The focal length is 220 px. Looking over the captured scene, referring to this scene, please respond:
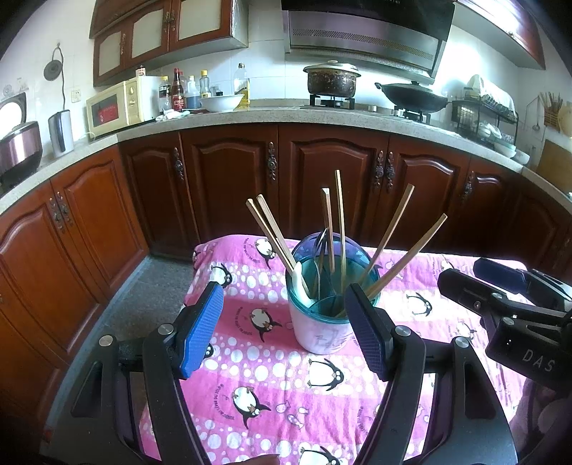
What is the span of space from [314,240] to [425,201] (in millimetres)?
738

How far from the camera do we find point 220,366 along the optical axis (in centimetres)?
26.4

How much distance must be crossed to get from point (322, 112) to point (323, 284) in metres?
0.59

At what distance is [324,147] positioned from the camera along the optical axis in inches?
28.47

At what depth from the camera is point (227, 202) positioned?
2.976 ft

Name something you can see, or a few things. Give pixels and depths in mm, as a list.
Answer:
- utensil holder (324, 327): 224 mm
- penguin-print cloth (272, 390): 237 mm
- white wall tiles (261, 72): 1022 mm

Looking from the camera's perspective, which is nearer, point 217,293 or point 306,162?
point 217,293

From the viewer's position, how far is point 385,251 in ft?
1.30

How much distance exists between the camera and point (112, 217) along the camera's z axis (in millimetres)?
835

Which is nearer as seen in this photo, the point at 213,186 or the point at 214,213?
the point at 213,186

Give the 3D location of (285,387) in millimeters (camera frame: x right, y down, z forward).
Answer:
(3, 203, 241)

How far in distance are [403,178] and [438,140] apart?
215 millimetres

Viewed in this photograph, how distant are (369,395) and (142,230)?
4.192 ft

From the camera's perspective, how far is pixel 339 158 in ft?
2.42

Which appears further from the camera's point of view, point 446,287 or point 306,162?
point 306,162

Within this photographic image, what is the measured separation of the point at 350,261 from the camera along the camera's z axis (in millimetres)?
293

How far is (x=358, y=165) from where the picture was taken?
74.1 cm

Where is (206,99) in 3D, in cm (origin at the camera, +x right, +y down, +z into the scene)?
(-29.6, -52.1, 70.7)
